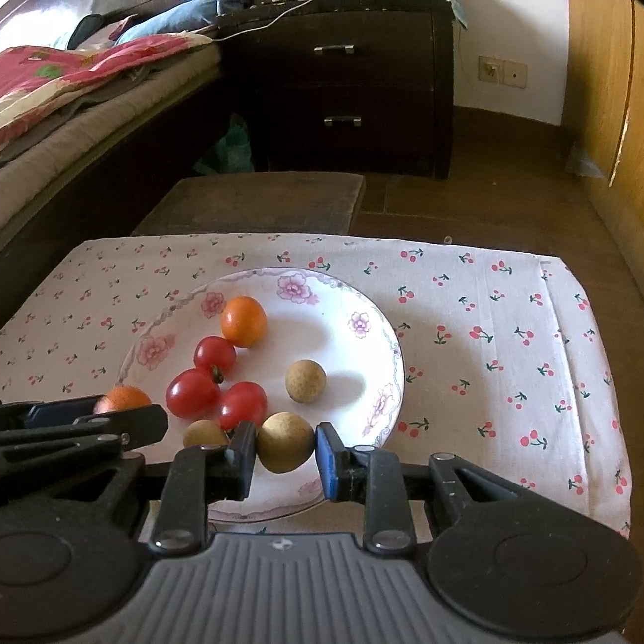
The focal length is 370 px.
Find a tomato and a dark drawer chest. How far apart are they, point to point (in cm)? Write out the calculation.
Tomato: at (216, 354), depth ~ 24.1 cm
Dark drawer chest: at (346, 83), depth ~ 71.9 cm
Difference in the image plane ~ 66.3 cm
Depth difference = 71.9 - 24.1 = 47.8 cm
Total distance = sqrt(difference in the image plane**2 + depth difference**2) = sqrt(66.3**2 + 47.8**2) = 81.7 cm
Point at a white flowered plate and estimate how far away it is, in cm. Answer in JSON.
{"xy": [318, 318], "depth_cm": 26.4}
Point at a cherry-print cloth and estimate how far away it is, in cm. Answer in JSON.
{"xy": [508, 374], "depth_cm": 21.7}
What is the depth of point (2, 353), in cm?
31.8
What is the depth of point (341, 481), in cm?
9.6
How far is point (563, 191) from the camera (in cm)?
78.7
